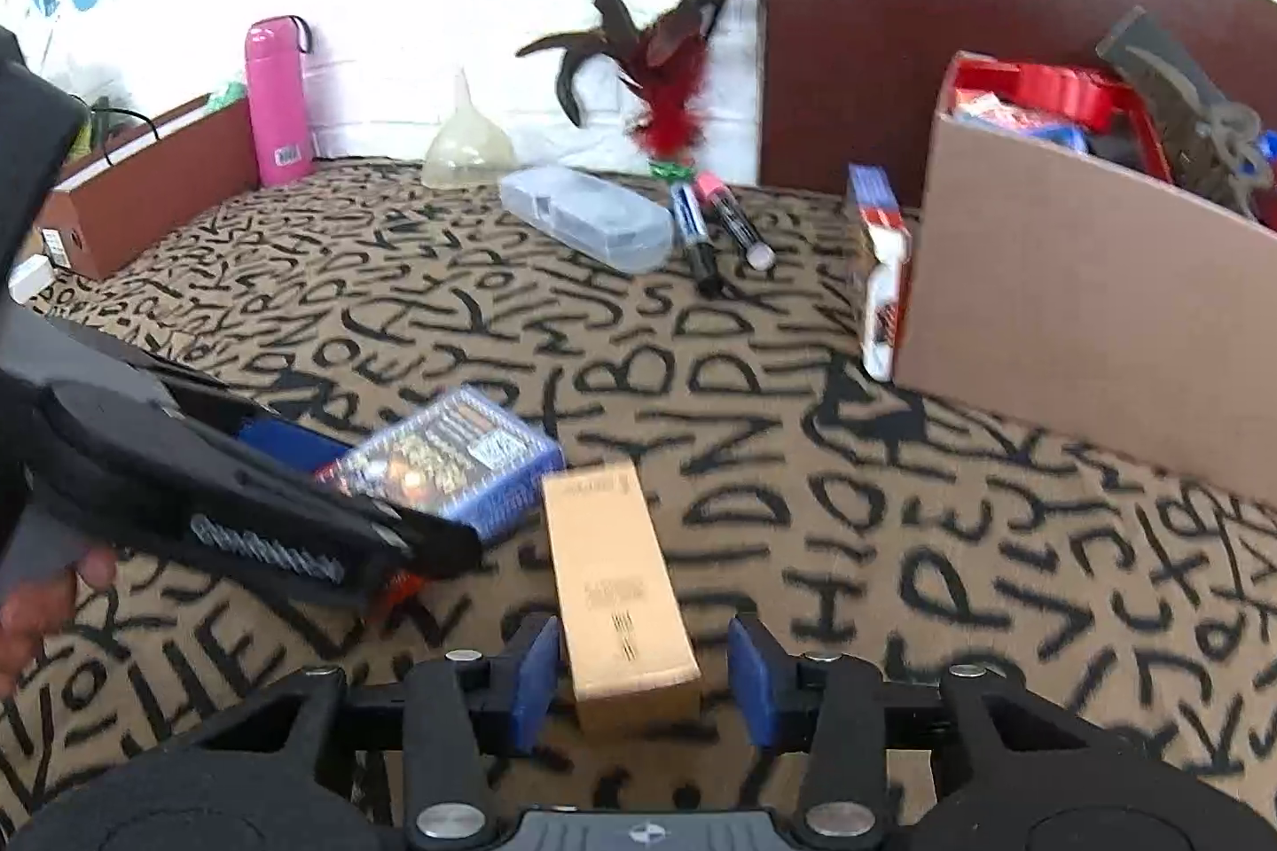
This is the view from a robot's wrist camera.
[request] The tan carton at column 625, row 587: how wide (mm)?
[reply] Approx. 29 millimetres
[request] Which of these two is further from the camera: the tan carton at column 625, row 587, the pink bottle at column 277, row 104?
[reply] The pink bottle
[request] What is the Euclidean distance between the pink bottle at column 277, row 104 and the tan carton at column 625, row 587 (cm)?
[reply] Approx. 68.9 centimetres
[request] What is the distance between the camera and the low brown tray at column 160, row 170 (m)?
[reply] Approx. 0.491 metres
